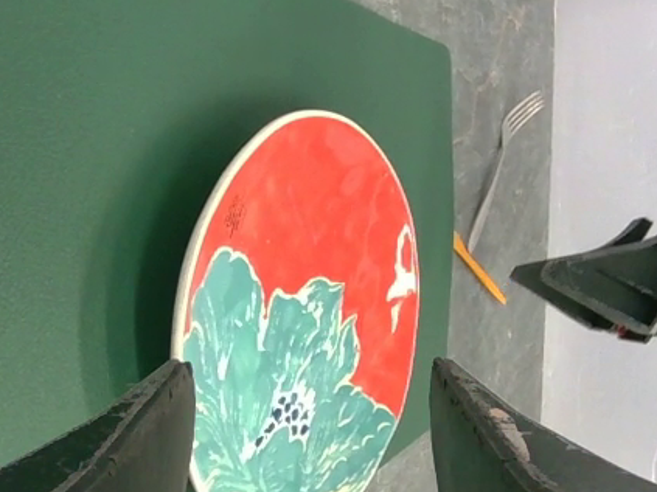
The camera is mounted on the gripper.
**Question:** Tell me how far into the scene the point at (371,87) sits, measured from the camera. [cm] Reply in plain English.
**Answer:** It's about 42.4 cm away.

**Question:** Find how much deeper the point at (382,100) is than the point at (125,155) in this image. [cm] Reply in plain English.
**Answer:** Estimated 17.7 cm.

**Question:** Where along the depth axis is the point at (640,191), counting from the camera, in cm? Reply in plain English.
**Answer:** The point at (640,191) sits about 79.4 cm away.

**Question:** Distance of the point at (232,89) from camera < 63 cm? (Y/N)
**Answer:** Y

**Question:** At what distance from the camera does the point at (239,345) appear, in cm? Reply in plain English.
**Answer:** The depth is 30.4 cm.

**Question:** Could you estimate how far the point at (3,128) is from the camera, in cm? Reply in plain English.
**Answer:** About 21.7 cm.

